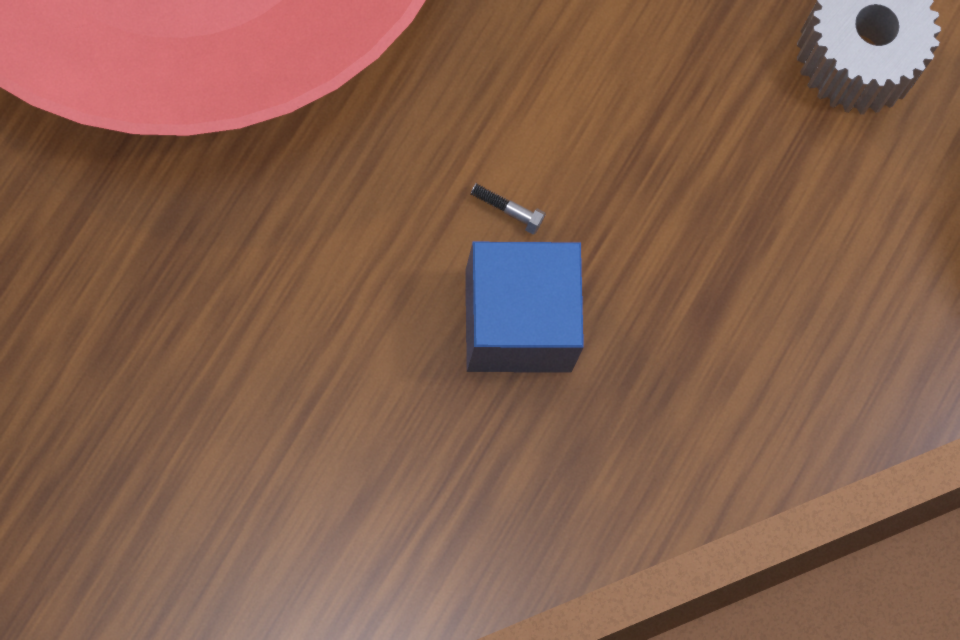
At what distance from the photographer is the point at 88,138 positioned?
65.3cm

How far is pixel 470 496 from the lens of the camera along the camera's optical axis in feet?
2.08

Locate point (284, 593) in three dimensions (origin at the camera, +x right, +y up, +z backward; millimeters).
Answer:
(-51, -71, -625)

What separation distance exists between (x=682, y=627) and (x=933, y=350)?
0.343ft

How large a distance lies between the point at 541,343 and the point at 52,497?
13.4cm

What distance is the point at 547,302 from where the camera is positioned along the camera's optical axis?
0.62 meters

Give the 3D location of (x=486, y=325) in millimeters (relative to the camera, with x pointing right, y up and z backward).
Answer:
(2, -1, -619)

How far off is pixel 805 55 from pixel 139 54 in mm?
184

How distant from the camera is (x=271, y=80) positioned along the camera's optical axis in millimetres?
643

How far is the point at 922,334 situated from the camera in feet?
2.15

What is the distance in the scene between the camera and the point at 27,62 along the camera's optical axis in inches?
25.12

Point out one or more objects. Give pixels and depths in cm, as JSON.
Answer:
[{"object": "block", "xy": [523, 306], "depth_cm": 62.1}]

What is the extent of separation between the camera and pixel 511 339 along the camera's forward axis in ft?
2.03

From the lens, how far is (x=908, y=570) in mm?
636

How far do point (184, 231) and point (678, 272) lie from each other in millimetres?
134

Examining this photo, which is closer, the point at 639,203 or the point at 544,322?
the point at 544,322

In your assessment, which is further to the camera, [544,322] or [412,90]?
[412,90]
